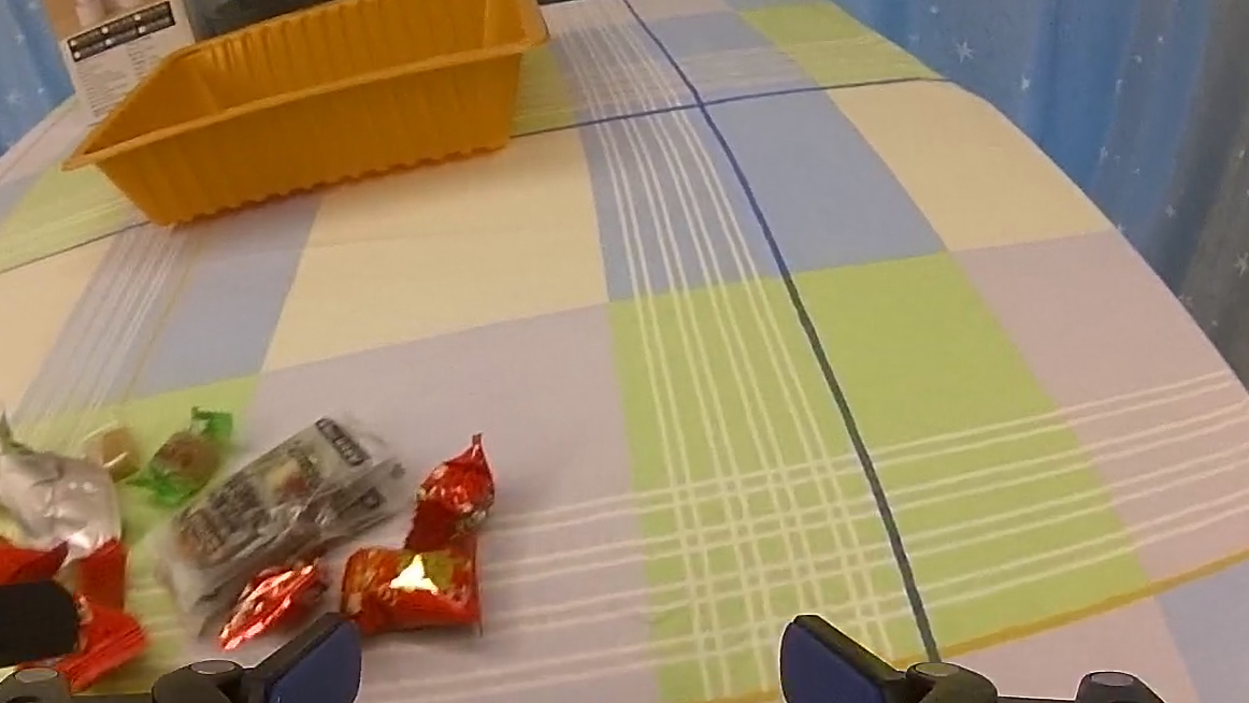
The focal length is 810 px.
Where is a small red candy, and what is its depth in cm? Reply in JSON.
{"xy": [455, 493], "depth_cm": 23.5}
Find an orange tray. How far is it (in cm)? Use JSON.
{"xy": [396, 75], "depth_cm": 35.4}
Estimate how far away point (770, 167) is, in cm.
37.4
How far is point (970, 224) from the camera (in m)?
0.32
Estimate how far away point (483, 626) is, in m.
0.22
